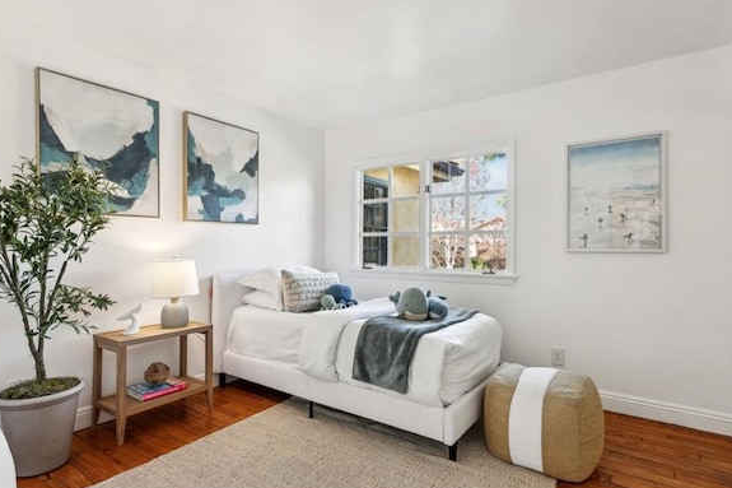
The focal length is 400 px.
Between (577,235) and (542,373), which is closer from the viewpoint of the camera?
(542,373)

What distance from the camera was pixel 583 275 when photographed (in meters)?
2.86

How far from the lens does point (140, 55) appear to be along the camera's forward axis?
2.71 m

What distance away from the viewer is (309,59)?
272 centimetres

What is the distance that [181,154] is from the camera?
3.13m

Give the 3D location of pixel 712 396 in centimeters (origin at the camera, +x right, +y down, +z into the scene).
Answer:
(217, 96, 243)

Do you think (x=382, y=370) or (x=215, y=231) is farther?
(x=215, y=231)

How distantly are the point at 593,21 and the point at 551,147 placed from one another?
3.14 feet

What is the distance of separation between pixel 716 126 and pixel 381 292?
9.21 ft

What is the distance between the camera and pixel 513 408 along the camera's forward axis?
2.02 metres

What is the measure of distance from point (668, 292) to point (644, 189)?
0.70 metres

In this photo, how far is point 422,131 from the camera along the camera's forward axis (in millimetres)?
3700

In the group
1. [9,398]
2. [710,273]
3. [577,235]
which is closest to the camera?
[9,398]

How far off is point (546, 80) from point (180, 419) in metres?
3.53

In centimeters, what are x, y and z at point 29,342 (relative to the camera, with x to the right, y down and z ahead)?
(-170, 50, 208)

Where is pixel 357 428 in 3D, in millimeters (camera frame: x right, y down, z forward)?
(-53, 1157, 2494)

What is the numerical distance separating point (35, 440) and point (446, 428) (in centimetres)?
205

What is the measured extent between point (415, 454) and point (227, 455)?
1.03m

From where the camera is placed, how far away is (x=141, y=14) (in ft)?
7.36

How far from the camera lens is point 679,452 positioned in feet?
7.15

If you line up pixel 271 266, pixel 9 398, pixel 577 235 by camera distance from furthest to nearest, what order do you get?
pixel 271 266
pixel 577 235
pixel 9 398

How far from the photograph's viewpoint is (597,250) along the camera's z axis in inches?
110

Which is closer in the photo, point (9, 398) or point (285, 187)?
point (9, 398)
